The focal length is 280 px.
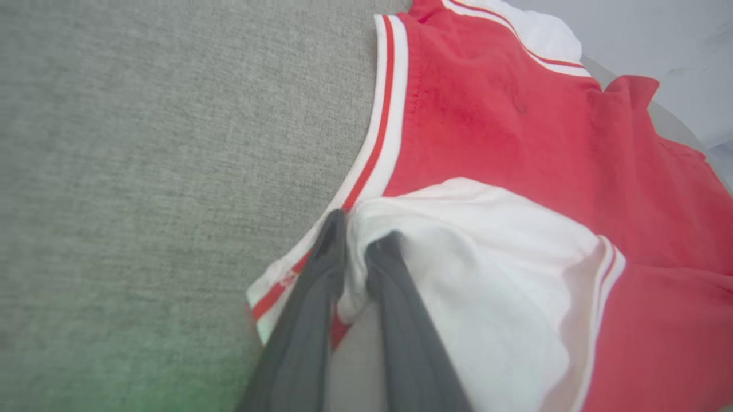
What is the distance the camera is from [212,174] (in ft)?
0.303

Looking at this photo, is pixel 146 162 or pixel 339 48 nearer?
pixel 146 162

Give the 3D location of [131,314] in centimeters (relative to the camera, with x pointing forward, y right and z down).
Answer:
(7.3, -6.2, 3.2)

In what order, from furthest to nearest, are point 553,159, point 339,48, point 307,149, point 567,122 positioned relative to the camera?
point 567,122
point 553,159
point 339,48
point 307,149

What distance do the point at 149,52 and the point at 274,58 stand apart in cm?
4.5

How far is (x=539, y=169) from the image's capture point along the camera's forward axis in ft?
0.531

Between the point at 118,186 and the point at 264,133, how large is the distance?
0.155ft

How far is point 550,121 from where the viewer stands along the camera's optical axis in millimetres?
184

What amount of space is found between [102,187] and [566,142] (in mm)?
238

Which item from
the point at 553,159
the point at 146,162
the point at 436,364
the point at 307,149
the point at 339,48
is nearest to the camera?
the point at 436,364

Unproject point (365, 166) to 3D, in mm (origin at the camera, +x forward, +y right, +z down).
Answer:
(115, 0, -12)

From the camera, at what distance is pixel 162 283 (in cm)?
7.7

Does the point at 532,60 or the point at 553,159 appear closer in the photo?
the point at 553,159

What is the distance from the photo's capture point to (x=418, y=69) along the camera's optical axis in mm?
141

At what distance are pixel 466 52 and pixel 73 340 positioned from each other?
202mm

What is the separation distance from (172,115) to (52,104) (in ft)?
0.110

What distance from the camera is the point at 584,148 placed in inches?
7.65

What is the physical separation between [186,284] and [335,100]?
3.48 inches

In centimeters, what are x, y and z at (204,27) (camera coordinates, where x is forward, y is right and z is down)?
(11.2, -6.5, -6.8)

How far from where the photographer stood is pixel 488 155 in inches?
5.72

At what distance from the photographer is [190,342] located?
0.248 feet

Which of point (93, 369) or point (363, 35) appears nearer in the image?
point (93, 369)

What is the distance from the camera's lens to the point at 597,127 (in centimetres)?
20.3
